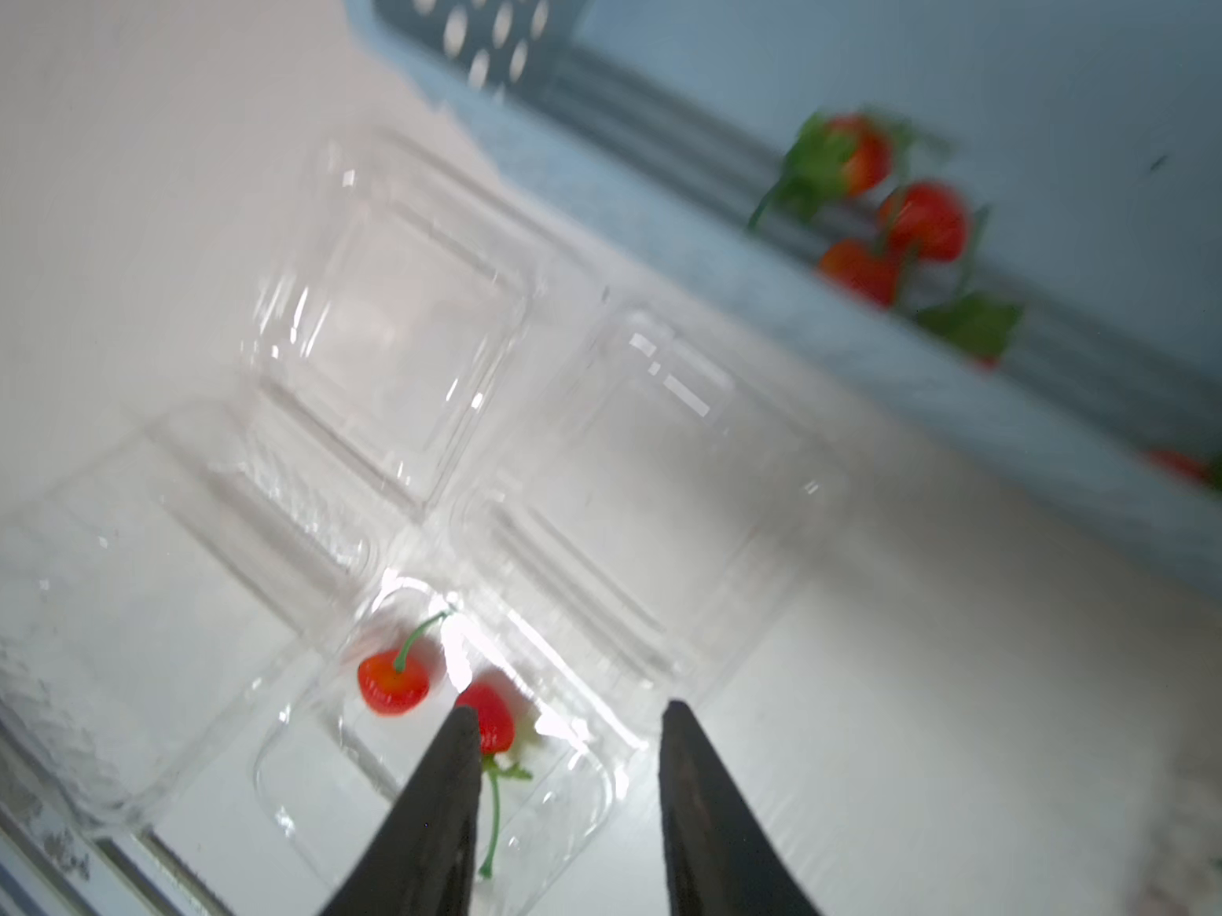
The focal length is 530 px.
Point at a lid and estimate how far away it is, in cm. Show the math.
Location: (398, 302)
Edges: (329, 430), (454, 175)
Size in the image = √((454 − 329)² + (430 − 175)²) = 284 px
Physical size ≈ 10.8 cm
Depth = focal length × physical size ÷ size in the image = 530 × 10.8 ÷ 284 = 20.2 cm
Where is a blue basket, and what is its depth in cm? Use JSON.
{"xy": [559, 79], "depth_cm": 19.9}
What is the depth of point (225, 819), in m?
0.224
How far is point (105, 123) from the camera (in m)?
0.244
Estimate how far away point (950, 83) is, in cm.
17.2
